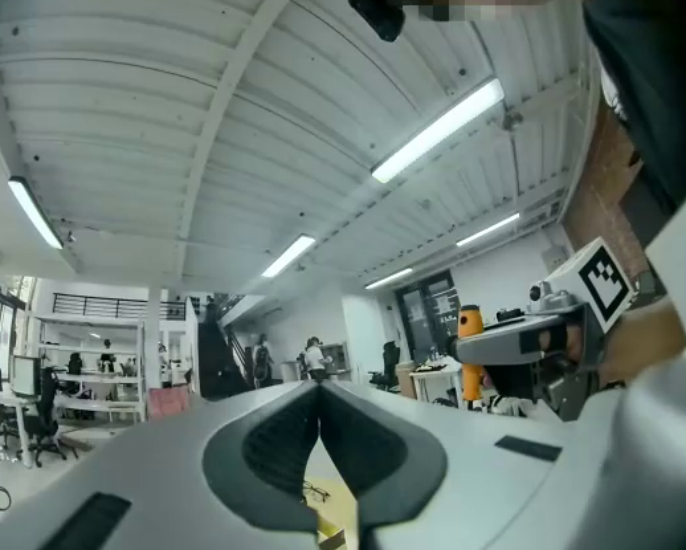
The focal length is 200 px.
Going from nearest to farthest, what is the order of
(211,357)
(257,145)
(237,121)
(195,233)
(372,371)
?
(237,121), (257,145), (195,233), (372,371), (211,357)

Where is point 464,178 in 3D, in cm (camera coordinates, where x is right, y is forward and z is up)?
(167.4, 244.2, 131.4)

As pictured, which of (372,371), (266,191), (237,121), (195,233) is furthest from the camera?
(372,371)

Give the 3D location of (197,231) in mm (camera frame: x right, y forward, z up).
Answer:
(-1866, 2192, 588)

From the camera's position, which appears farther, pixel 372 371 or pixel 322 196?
pixel 372 371

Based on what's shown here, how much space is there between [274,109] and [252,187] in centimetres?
85.4

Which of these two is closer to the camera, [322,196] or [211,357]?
[322,196]

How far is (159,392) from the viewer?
6.666 feet

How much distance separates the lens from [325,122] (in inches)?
56.90

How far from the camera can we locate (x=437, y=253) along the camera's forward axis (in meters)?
4.682

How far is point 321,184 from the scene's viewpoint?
2101mm

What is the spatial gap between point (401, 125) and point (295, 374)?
5312 mm

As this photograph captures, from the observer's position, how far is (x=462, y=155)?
2.043m

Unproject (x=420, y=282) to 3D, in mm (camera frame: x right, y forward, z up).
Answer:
(2297, 5848, -227)

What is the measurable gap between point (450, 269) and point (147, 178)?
6385 millimetres

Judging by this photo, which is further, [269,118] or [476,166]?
[476,166]

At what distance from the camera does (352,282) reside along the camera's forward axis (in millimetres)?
5100

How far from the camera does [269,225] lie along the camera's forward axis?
2530 mm

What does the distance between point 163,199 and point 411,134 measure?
260.9 centimetres

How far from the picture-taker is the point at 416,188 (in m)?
2.502

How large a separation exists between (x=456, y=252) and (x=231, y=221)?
4.612 m

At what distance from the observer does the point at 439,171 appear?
2.264m

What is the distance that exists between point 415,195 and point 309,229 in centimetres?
155.8
